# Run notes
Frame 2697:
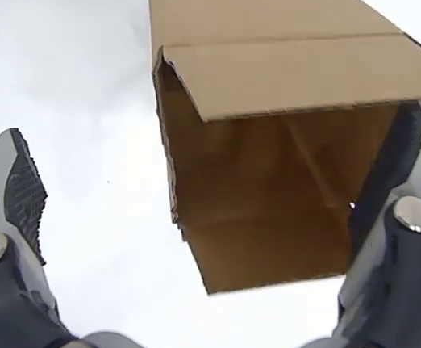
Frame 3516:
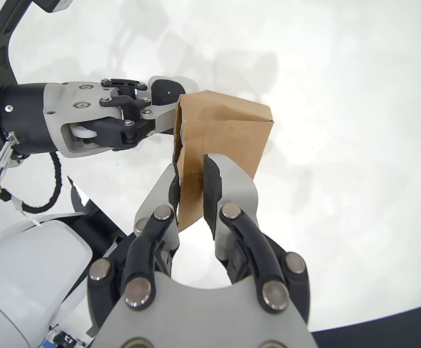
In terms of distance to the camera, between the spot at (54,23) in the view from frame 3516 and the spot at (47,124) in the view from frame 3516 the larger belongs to the spot at (54,23) in the view from frame 3516.
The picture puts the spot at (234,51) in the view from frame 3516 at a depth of 19.2 cm.
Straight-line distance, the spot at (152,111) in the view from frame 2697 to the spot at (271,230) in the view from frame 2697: 9.8 cm.
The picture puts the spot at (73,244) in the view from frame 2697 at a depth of 29.0 cm.
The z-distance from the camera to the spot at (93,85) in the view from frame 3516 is 15.9 cm.
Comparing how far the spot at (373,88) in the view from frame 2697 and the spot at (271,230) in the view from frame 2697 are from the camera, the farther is the spot at (271,230) in the view from frame 2697.
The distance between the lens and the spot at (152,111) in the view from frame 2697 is 21.7 cm.
